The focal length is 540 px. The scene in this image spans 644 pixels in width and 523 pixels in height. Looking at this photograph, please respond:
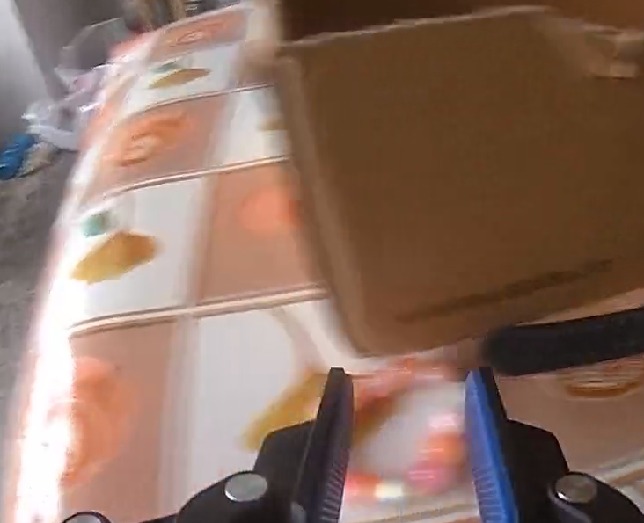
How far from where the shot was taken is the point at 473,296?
15.9cm

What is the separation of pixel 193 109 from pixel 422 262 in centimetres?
23.8

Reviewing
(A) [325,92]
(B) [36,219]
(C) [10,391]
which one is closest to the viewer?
(A) [325,92]

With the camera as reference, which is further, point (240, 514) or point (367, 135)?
point (367, 135)

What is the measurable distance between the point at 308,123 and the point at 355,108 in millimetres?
11

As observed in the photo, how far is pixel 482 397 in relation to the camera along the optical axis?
0.100 m

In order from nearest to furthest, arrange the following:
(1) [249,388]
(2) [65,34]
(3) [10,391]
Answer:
(1) [249,388] < (3) [10,391] < (2) [65,34]

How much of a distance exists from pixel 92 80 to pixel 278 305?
4.542 ft

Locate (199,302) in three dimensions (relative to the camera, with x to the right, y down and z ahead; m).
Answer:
(-0.048, 0.016, 0.208)

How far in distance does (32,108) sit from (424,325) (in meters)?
1.429

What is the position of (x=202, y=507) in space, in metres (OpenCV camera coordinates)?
(-0.019, 0.037, 0.075)

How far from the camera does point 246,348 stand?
18.8cm

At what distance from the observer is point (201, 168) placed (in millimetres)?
278

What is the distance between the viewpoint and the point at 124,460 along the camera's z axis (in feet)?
0.535

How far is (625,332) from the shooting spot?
0.150m

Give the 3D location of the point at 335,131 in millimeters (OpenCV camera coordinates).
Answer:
(3, -29, 118)

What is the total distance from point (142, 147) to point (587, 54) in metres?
0.266

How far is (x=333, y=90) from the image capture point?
0.111m

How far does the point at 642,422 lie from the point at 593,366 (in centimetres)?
2.5

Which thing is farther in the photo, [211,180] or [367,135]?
[211,180]

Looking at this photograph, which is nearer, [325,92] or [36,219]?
[325,92]

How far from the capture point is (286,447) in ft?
0.304

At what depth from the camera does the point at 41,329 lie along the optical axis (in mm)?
218
